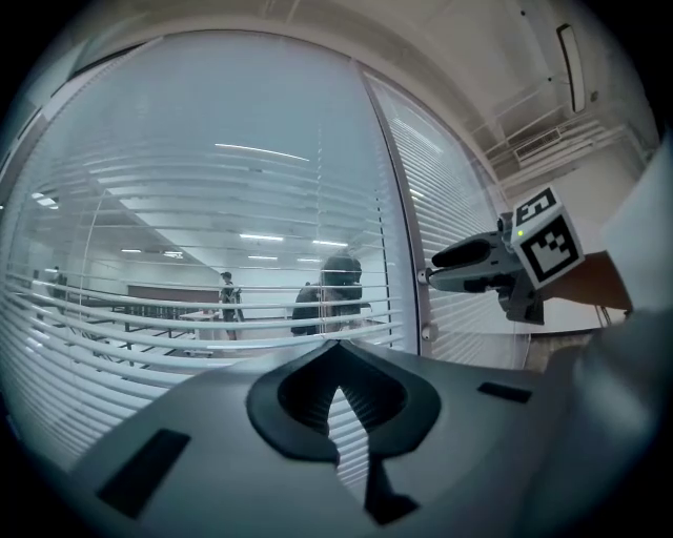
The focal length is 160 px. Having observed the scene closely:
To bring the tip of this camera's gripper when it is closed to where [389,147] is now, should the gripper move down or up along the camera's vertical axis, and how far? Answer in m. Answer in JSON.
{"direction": "up", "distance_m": 0.326}

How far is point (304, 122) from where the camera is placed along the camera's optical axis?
221mm

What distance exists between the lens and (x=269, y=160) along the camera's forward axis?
19.0cm

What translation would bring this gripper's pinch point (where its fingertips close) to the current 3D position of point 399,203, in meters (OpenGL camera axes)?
(0.107, 0.174, -0.166)

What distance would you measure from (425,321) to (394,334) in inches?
2.51

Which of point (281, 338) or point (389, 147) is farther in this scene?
point (389, 147)

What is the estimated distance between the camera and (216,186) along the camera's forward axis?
15.5cm

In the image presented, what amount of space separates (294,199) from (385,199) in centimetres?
16.4

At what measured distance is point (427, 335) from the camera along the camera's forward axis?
0.231 meters

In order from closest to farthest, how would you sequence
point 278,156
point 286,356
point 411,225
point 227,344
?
point 286,356 → point 227,344 → point 278,156 → point 411,225

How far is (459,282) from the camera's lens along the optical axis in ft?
0.566

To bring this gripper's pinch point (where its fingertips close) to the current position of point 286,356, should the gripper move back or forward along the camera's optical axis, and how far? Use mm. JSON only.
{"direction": "back", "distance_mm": 32}

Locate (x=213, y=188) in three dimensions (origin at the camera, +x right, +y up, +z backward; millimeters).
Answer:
(-153, 97, -154)

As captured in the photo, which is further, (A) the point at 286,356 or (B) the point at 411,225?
(B) the point at 411,225

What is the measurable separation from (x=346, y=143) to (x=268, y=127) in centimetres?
14.2

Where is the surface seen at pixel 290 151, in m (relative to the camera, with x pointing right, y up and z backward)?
(-0.072, 0.176, -0.205)

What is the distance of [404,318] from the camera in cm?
24.1

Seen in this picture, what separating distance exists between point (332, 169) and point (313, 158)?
3.5cm

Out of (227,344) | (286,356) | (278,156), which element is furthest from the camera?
(278,156)

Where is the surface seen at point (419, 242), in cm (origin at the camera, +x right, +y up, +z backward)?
(15.0, 4.6, -27.3)

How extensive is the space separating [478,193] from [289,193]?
93.4cm

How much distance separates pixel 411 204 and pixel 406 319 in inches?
8.70

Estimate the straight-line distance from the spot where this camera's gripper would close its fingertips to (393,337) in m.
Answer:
0.154

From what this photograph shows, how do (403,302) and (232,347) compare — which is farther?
(403,302)

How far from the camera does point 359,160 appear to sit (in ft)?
0.855

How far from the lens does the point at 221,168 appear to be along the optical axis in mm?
158

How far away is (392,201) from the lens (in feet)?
0.898
